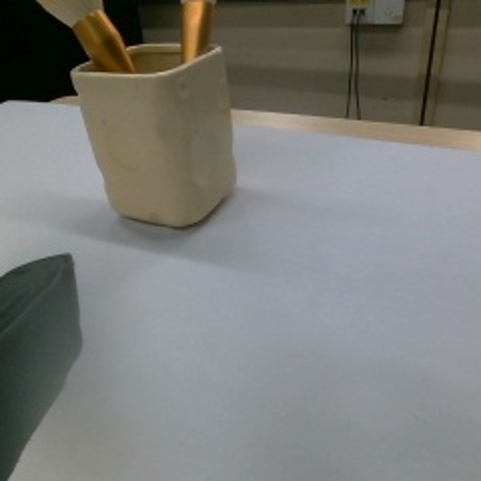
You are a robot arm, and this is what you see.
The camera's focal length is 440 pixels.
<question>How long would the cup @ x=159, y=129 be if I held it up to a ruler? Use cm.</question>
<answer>14.0 cm.</answer>
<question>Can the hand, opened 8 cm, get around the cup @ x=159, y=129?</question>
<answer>No.</answer>
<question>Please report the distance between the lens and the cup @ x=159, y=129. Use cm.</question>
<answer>26.2 cm.</answer>
